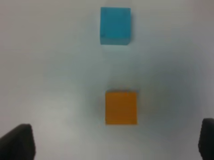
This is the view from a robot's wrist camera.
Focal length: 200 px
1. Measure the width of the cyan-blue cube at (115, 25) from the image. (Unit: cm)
3.9 centimeters
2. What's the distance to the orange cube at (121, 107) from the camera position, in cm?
25.1 centimeters
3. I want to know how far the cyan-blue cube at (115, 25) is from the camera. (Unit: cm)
25.6 centimeters
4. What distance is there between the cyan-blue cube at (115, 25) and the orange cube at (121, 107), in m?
0.103 meters
